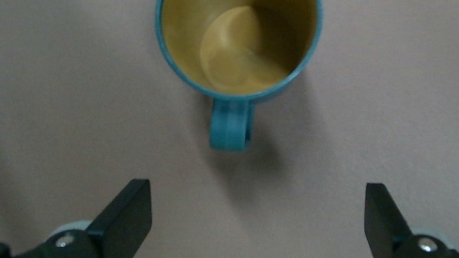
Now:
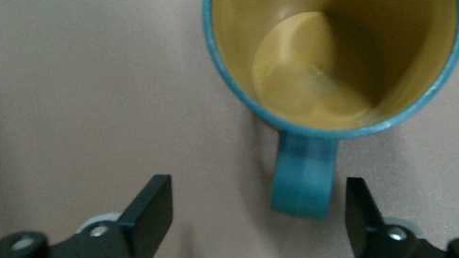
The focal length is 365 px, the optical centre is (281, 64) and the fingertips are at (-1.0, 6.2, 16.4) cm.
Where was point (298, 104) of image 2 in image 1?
[235, 78]
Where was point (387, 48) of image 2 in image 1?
[298, 30]
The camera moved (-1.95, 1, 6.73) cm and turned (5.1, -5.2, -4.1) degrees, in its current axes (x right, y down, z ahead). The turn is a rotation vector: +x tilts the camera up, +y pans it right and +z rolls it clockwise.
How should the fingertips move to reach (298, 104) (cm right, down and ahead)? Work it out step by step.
In image 1: (235, 78)
Lens distortion: small
With the camera's turn undone = (235, 78) rotated by (-5.1, 5.2, 4.1) degrees = (266, 108)
Parallax in x = 266 − 298 = -32 px
Pixels from centre = 266 − 281 = -15 px
Depth = (focal length × move right − pixels from centre × move ahead) / parallax = (365 × (-1.95) − (-15) × 6.73) / (-32) = (-711.75 − (-100.95)) / (-32) = -610.8 / (-32) = 19.1 cm
Right of the camera = (x − centre x) × depth / focal length = (298 − 281) × 19.1 / 365 = 0.9 cm
Down from the camera = (y − centre y) × depth / focal length = (104 − 64) × 19.1 / 365 = 2.1 cm
From the fingertips = (right, down, depth) − fingertips = (0.9, 2.1, 19.1) − (-1.0, 6.2, 16.4) = (1.9, -4.1, 2.7) cm
Would the fingertips close on that exact spot? no
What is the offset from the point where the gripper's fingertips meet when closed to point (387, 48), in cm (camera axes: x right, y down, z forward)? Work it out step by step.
In image 1: (298, 30)
Lens distortion: small
With the camera's turn undone = (298, 30) rotated by (-5.1, 5.2, 4.1) degrees = (333, 65)
Parallax in x = 333 − 387 = -54 px
Pixels from centre = 333 − 281 = 52 px
Depth = (focal length × move right − pixels from centre × move ahead) / parallax = (365 × (-1.95) − 52 × 6.73) / (-54) = (-711.75 − 349.96) / (-54) = -1061.71 / (-54) = 19.7 cm
Right of the camera = (x − centre x) × depth / focal length = (387 − 281) × 19.7 / 365 = 5.7 cm
Down from the camera = (y − centre y) × depth / focal length = (48 − 64) × 19.7 / 365 = -0.9 cm
From the fingertips = (right, down, depth) − fingertips = (5.7, -0.9, 19.7) − (-1.0, 6.2, 16.4) = (6.7, -7.1, 3.3) cm
Would the fingertips close on that exact spot? no
